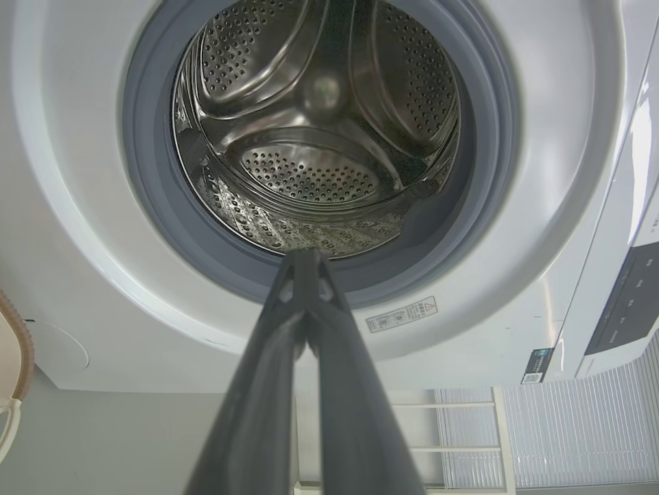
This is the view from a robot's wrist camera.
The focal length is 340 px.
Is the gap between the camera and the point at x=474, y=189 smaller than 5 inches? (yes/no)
no
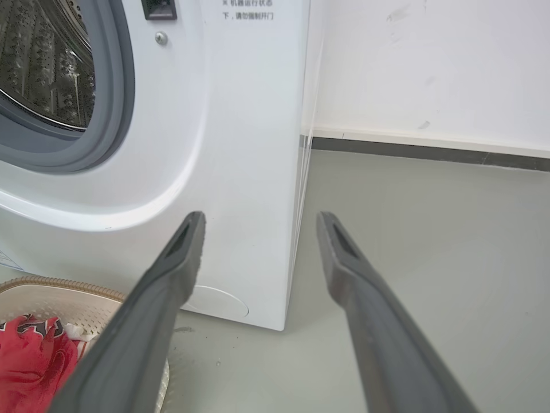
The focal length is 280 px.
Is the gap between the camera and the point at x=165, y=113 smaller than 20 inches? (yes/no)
yes
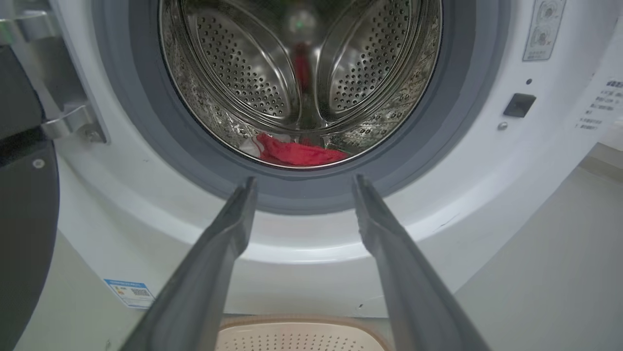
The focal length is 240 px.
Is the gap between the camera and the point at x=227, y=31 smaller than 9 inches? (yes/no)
no
